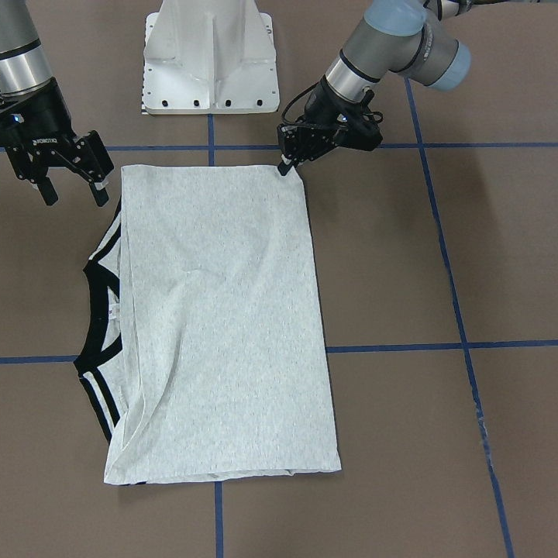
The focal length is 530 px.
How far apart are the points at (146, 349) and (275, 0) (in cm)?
83.1
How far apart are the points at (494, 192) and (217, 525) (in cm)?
74.9
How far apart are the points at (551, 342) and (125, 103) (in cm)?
86.9
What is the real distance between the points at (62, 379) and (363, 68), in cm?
64.1
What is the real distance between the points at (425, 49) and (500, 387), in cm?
52.3
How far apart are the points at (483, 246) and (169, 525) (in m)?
0.68
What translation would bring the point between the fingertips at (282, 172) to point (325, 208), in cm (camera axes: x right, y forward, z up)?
7.8, -0.2, -6.6
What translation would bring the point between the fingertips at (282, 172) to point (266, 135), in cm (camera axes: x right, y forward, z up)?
-2.6, 5.6, 8.2
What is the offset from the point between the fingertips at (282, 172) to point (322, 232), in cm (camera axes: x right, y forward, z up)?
6.7, -2.6, -11.1
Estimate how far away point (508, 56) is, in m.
1.14
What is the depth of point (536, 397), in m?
0.82
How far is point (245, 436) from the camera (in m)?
0.77
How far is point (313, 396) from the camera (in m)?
0.80
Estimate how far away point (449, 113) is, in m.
1.07
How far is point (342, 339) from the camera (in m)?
0.85
